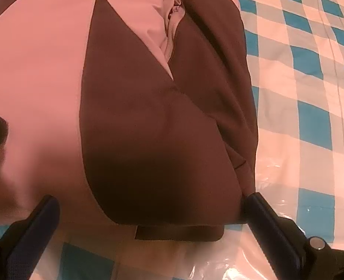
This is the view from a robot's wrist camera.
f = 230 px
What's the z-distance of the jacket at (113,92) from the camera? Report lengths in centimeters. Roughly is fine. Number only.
10
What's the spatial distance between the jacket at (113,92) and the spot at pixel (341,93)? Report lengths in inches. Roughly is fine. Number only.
12
